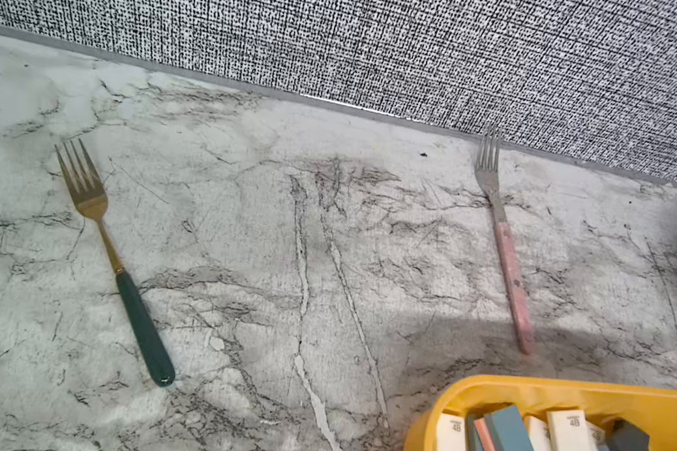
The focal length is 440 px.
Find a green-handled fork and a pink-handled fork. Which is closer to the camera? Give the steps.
Green-handled fork: at (86, 188), depth: about 33.6 cm
Pink-handled fork: at (486, 161), depth: about 44.2 cm
Compare the depths: 33.6 < 44.2
Closer: green-handled fork
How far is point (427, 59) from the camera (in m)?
0.423
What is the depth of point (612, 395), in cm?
29.9
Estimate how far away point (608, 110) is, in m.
0.459
